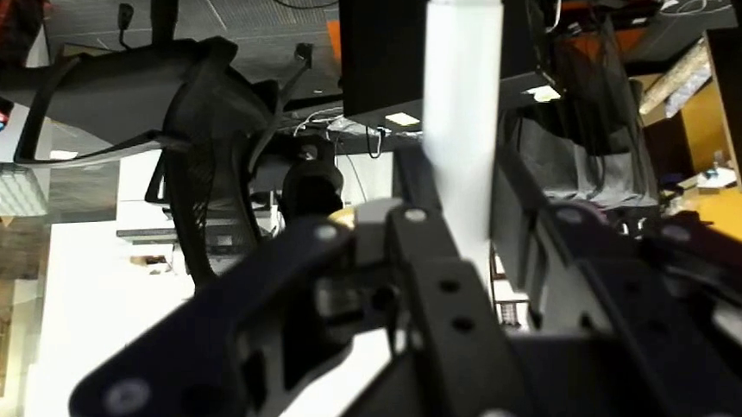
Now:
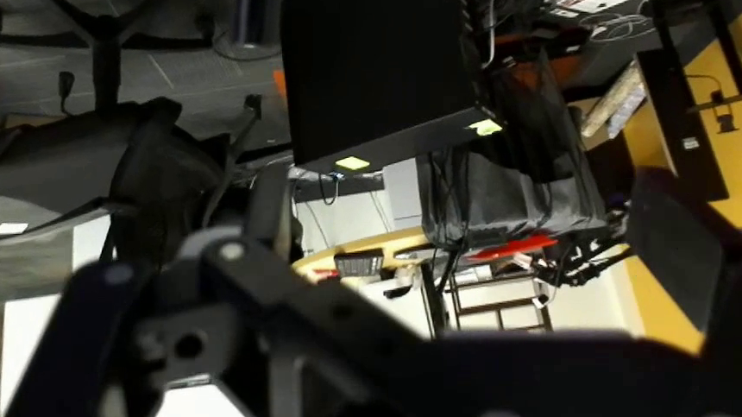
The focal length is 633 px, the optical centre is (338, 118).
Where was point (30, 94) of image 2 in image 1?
[88, 25]
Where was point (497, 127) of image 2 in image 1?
[555, 94]
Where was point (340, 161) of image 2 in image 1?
[390, 116]
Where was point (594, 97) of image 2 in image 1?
[656, 73]
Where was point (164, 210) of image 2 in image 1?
[212, 150]
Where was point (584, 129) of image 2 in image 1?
[641, 106]
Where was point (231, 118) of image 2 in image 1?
[280, 66]
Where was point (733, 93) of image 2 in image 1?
out of view
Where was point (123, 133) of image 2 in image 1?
[179, 69]
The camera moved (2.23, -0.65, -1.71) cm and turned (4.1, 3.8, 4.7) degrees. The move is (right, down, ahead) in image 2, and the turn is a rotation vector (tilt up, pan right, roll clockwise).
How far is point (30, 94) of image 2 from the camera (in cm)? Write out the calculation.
Same point in image 1: (88, 25)
Lens distortion: small
Without the rotation = (88, 25) rotated by (-4.1, -3.8, -4.7) degrees = (35, 92)
Shift in x = 35 - 30 = 5 px, too small to triangulate
Depth ≈ 218.6 cm
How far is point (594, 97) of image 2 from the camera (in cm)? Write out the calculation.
Same point in image 1: (656, 73)
Lens distortion: small
Without the rotation = (656, 73) rotated by (-4.1, -3.8, -4.7) degrees = (601, 96)
Shift in x = 601 - 594 = 7 px, too small to triangulate
Depth ≈ 329.1 cm
